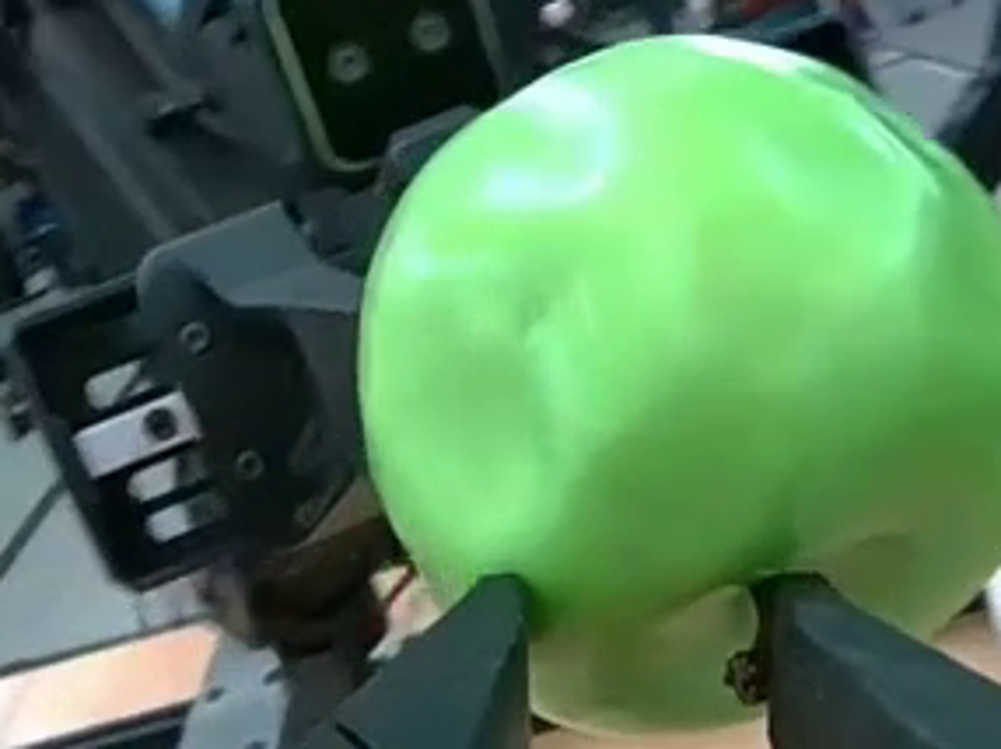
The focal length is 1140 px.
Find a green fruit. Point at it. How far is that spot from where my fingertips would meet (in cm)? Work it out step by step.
Where the fingertips would meet: at (646, 617), depth ≈ 11.0 cm
Green fruit: at (715, 351), depth ≈ 9.6 cm
Forward = object depth − fingertip depth = 9.6 − 11.0 = -1.4 cm
Right of the fingertips ≈ 0.5 cm
Down from the fingertips ≈ -2.5 cm
Straight-line distance = √(forward² + right² + down²) = √((-1.4)² + 0.5² + (-2.5)²) = 2.9 cm
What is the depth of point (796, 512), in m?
0.10
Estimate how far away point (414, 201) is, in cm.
11.3
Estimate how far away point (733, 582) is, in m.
0.10
